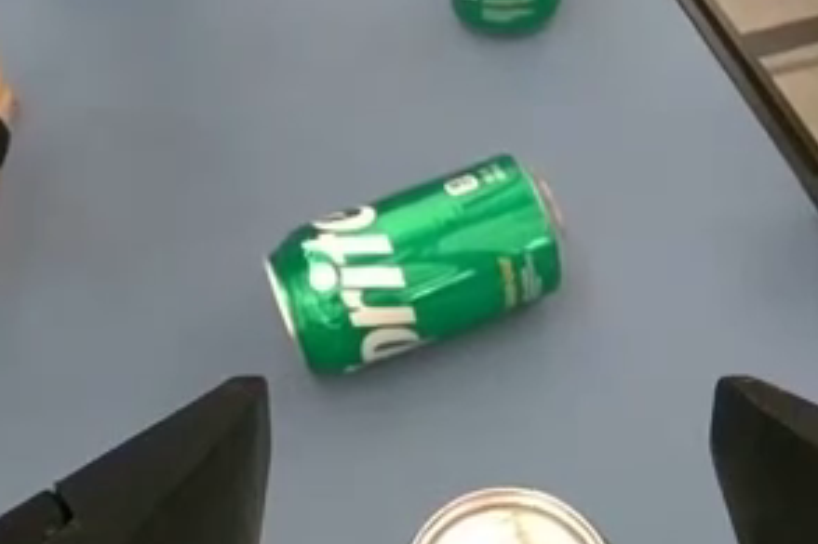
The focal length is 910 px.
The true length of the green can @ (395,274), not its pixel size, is 12 centimetres.
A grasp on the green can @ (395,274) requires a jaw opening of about 6 centimetres.
